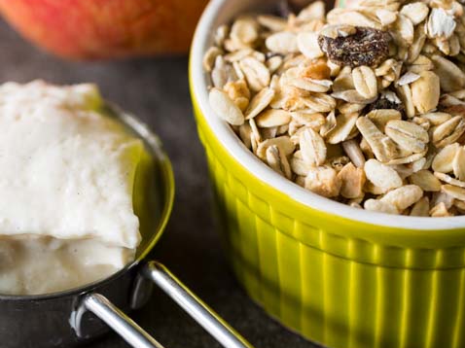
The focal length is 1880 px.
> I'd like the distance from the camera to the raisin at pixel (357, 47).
42.6 centimetres
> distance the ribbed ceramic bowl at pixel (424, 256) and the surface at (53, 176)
8.8 centimetres
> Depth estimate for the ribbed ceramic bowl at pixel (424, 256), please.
41.0 centimetres
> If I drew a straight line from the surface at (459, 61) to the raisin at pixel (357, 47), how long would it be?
2.6 centimetres
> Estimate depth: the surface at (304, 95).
42.8 centimetres
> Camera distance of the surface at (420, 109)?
42.4 centimetres
